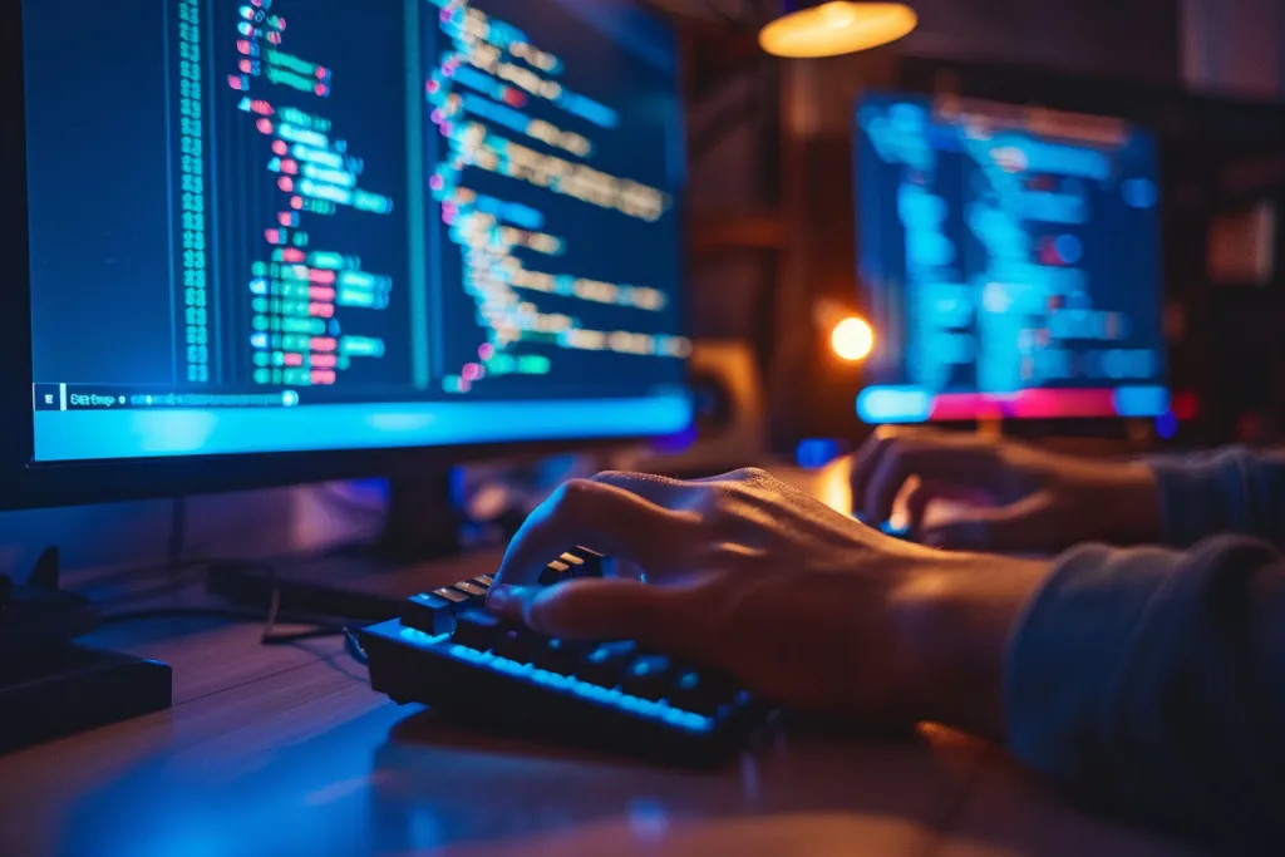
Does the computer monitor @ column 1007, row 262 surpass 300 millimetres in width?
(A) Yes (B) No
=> A
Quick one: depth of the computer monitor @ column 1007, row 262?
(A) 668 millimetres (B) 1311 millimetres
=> B
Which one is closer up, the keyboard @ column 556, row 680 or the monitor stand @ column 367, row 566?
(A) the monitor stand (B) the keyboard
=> B
